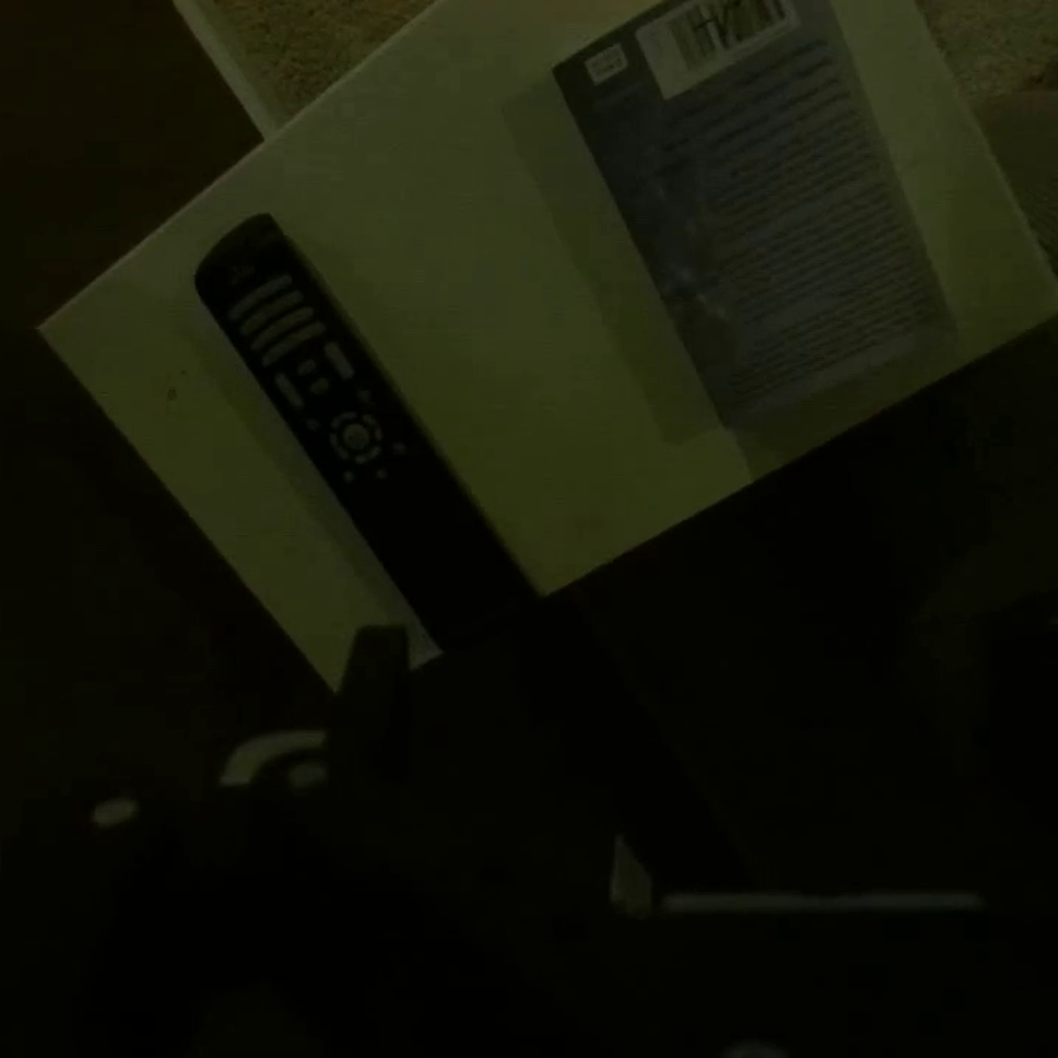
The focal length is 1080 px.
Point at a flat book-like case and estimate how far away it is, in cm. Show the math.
Location: (760, 221)
Opposite edges: (636, 245), (881, 137)
Size in pixels = √((881 - 636)² + (245 - 137)²) = 268 px
Physical size ≈ 10.2 cm
Depth = focal length · physical size / size in pixels = 1080 · 10.2 / 268 = 41.1 cm
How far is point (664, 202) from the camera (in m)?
0.445
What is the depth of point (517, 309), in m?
0.499
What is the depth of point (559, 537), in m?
0.543
